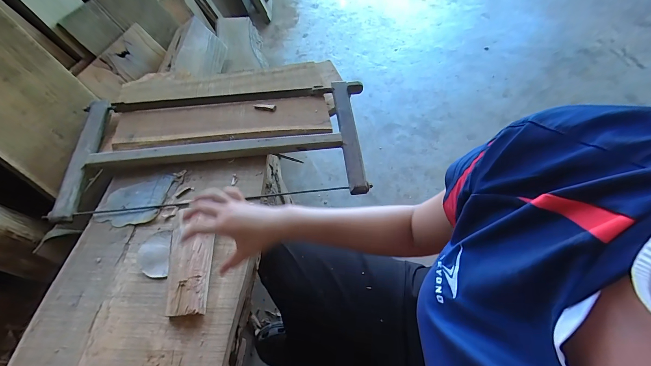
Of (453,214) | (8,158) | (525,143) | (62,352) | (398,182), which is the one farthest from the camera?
(398,182)

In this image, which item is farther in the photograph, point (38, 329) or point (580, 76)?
point (580, 76)

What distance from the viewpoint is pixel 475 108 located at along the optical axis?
111.6cm

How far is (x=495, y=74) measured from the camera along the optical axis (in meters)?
1.217

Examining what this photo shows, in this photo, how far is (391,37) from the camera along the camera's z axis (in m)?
1.503

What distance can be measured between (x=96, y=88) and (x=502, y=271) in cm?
93.4

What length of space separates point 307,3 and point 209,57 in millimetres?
849

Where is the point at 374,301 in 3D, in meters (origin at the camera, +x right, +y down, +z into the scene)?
(0.089, 0.219, 0.535)

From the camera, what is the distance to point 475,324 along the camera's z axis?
23.0cm

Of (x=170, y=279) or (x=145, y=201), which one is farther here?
(x=145, y=201)

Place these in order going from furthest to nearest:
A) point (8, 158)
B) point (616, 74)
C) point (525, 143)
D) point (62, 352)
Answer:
point (616, 74)
point (8, 158)
point (62, 352)
point (525, 143)

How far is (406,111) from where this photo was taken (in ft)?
3.761

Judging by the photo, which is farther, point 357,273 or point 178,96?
point 178,96

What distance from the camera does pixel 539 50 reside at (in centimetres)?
127.8

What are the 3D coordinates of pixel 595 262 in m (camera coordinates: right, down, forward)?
(0.151, 0.045, 0.163)

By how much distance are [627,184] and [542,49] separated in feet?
4.893

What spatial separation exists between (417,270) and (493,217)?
346 millimetres

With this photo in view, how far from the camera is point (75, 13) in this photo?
0.731 metres

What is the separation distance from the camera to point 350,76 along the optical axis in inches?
49.96

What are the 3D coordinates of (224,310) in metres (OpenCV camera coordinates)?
(-0.157, 0.198, 0.453)

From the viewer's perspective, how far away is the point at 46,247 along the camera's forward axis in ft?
1.854

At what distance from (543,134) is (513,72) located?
1261 mm

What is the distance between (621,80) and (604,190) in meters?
1.437
